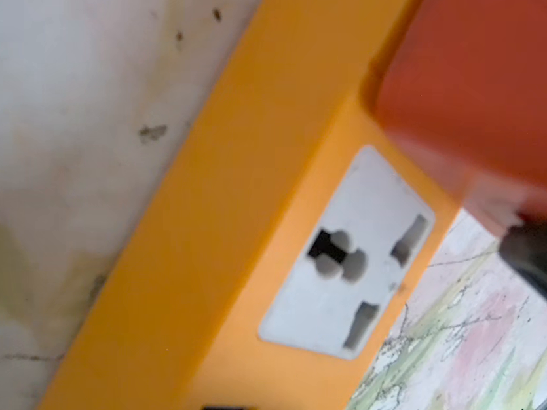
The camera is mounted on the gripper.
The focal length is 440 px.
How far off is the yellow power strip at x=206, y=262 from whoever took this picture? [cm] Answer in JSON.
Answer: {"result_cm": 7.0}
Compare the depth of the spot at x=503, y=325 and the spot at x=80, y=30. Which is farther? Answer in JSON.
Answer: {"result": "spot at x=503, y=325"}
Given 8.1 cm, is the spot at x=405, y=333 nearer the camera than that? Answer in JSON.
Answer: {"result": false}
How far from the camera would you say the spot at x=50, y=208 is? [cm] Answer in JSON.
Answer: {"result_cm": 7.8}
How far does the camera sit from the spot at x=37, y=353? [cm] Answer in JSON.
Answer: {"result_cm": 8.5}
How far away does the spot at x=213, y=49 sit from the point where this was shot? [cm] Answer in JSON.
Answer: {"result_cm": 8.4}
